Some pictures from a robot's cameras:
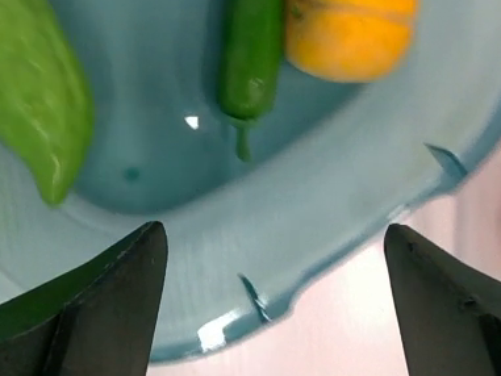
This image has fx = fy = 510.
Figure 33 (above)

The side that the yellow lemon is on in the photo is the right.
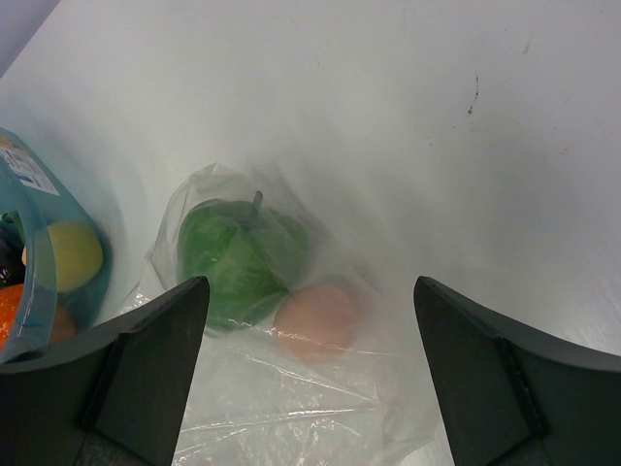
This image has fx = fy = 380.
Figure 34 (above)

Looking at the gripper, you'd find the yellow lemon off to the left in this shot.
